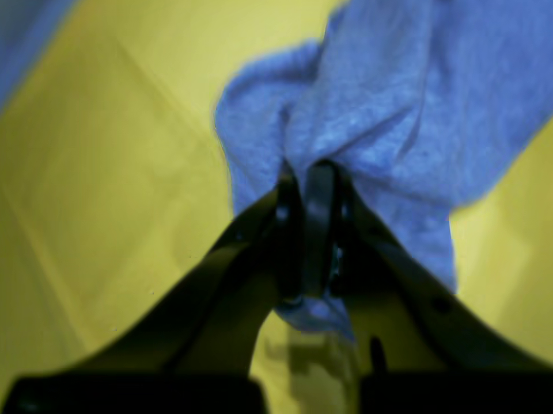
What's the depth to point (487, 272)?
A. 34.7 cm
B. 13.7 cm
C. 21.8 cm
C

Estimate the distance from the camera to point (3, 220).
A. 69.1 cm
B. 44.3 cm
B

How far is point (487, 272) away from point (76, 352)?
A. 13.5 cm
B. 23.9 cm
C. 42.4 cm
C

Compute the depth of point (283, 20) in camera coordinates.
A. 49.9 cm
B. 30.5 cm
B

What's the distance to point (76, 352) from the camera position?
A. 18.2 cm
B. 36.8 cm
B

Work out how far point (302, 395) is from the camera's viewpoint.
A. 46.7 cm
B. 26.5 cm
C. 82.5 cm
D. 145.5 cm
B

Please tell me the depth of point (25, 290) as seen from the camera.
A. 17.1 cm
B. 26.5 cm
C. 41.2 cm
D. 63.9 cm
C

What's the camera depth reading for point (145, 209)?
A. 35.1 cm
B. 52.0 cm
A

